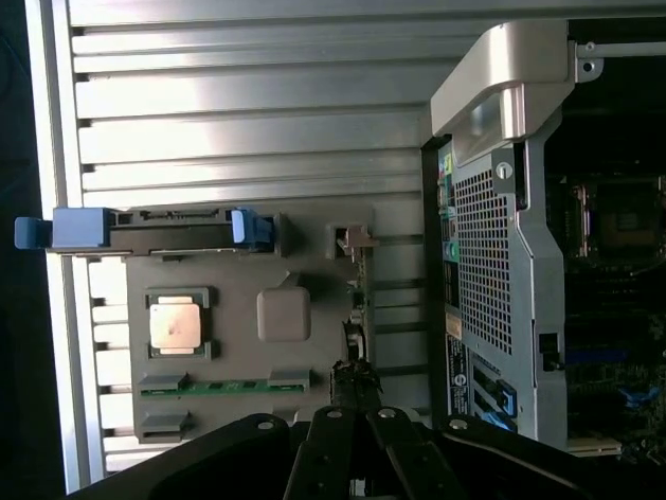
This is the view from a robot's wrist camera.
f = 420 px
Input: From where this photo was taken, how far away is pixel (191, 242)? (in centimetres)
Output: Approximately 21.8 cm
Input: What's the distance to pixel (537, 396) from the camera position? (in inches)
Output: Approximately 8.3 in
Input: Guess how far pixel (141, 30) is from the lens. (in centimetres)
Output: Approximately 36.9 cm
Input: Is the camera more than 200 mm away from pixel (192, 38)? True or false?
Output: True
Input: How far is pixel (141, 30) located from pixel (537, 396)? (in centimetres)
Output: Approximately 41.7 cm
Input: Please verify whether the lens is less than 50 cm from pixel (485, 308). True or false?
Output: True
